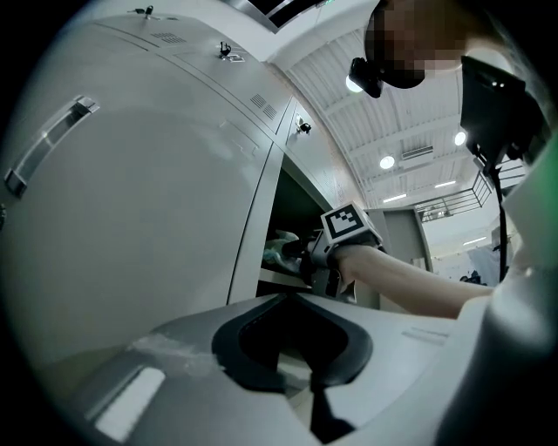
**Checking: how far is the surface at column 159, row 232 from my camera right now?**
It's 7.7 centimeters away.

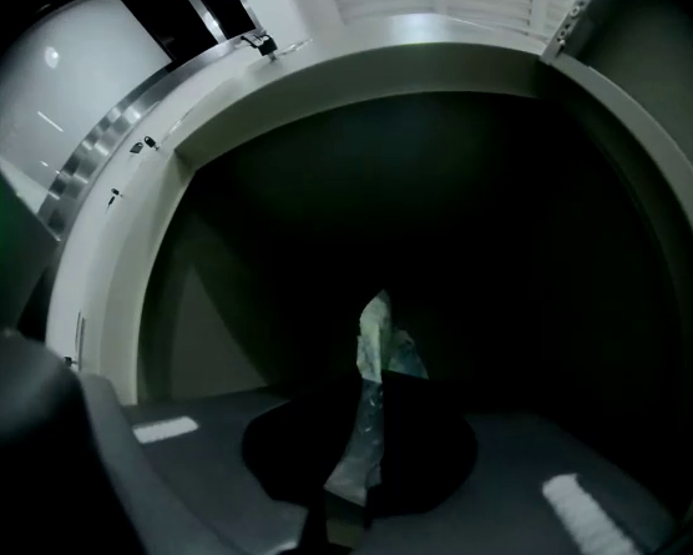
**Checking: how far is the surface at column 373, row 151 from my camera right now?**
It's 9.9 centimeters away.

